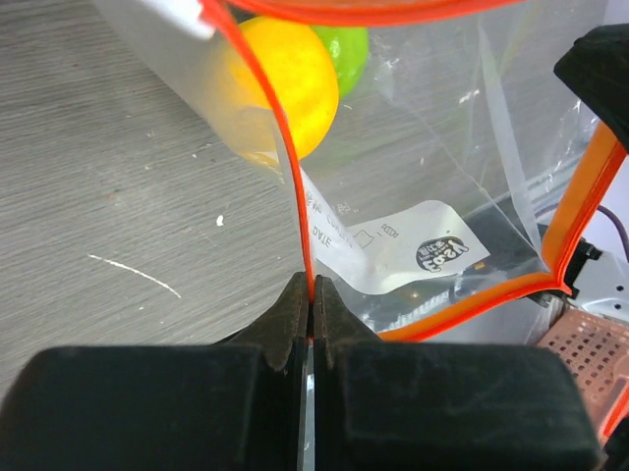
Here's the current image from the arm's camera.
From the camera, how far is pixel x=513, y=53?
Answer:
44 centimetres, roughly.
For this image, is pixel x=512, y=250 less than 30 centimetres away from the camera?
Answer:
No
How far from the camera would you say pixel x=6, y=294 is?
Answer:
Looks like 25 centimetres.
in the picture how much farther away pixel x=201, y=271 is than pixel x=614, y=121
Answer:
20 centimetres behind.
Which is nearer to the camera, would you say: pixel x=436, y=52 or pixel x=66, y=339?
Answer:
pixel x=66, y=339
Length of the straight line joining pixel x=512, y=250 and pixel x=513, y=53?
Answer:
Roughly 24 centimetres in a straight line.
